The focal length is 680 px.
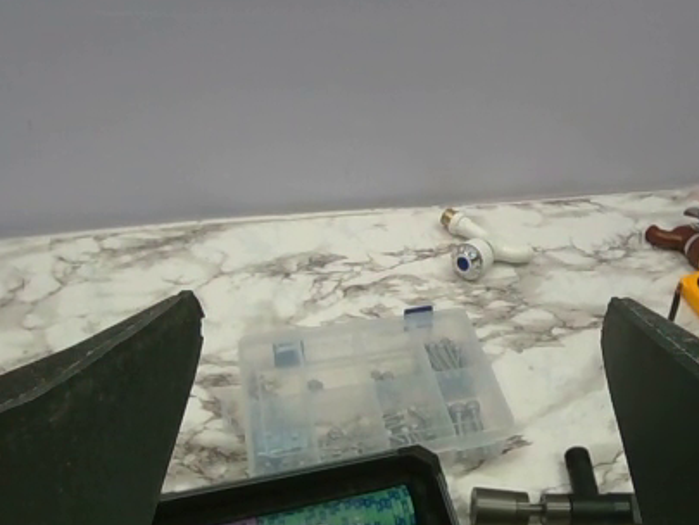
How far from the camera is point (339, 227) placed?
764mm

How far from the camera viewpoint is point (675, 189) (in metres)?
0.840

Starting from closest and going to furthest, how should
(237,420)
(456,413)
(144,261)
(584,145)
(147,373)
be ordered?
1. (147,373)
2. (456,413)
3. (237,420)
4. (144,261)
5. (584,145)

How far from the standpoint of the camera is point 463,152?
75.7 cm

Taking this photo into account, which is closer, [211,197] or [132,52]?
[132,52]

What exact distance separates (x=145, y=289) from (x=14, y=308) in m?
0.115

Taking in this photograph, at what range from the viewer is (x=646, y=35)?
27.21 inches

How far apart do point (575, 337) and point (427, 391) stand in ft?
0.610

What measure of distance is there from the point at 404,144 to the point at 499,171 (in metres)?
0.126

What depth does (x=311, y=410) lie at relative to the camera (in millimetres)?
535

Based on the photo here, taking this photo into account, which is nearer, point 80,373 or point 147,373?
point 80,373

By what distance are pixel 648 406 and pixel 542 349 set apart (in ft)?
1.746

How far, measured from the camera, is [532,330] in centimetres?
64.6

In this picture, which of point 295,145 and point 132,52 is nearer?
point 132,52

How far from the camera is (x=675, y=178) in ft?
2.727

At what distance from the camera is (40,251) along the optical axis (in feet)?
2.370

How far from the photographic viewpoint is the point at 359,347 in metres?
0.584

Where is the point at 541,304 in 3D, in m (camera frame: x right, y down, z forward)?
(0.195, 0.043, 0.673)

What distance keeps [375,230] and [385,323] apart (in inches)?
6.98

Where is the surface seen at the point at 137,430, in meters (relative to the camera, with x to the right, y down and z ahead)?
(-0.037, 0.029, 0.125)

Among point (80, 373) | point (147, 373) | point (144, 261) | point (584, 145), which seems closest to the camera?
point (80, 373)

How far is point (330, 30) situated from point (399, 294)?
10.46 inches

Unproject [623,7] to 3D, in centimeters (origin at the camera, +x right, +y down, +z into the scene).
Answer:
(28.7, -26.7, 66.6)
